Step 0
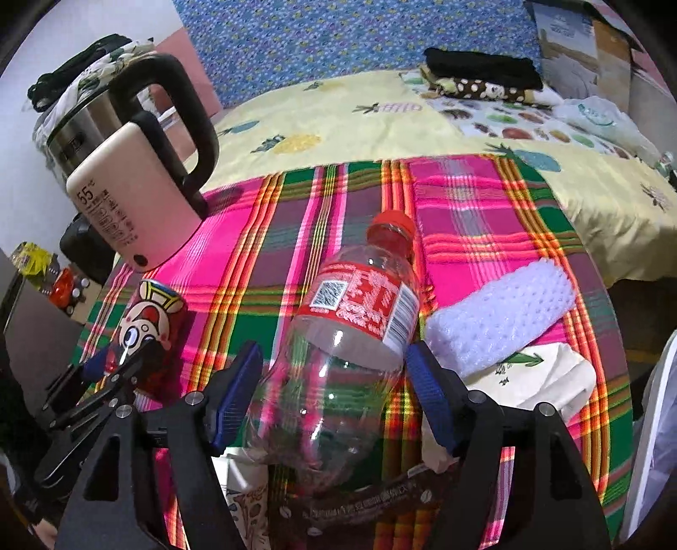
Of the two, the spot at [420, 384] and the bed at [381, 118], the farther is the bed at [381, 118].
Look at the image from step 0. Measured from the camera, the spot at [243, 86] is 94.3 centimetres away.
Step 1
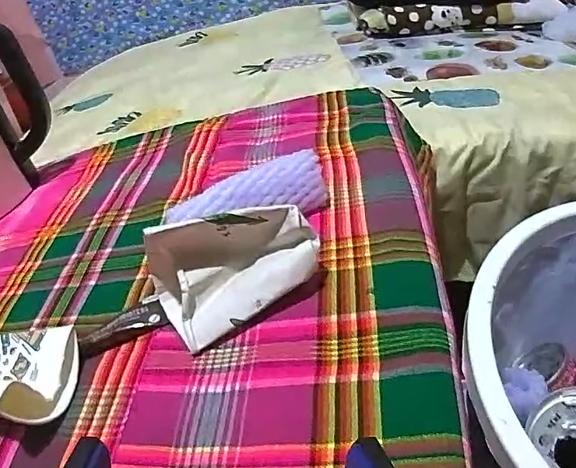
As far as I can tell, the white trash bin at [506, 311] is 25.5 centimetres from the camera.
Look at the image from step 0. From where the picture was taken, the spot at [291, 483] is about 11.4 centimetres away.
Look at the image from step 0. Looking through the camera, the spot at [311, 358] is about 10.4 centimetres away.
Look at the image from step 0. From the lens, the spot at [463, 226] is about 19.2 centimetres away.
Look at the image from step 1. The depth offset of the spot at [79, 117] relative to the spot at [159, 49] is -30.3 centimetres.
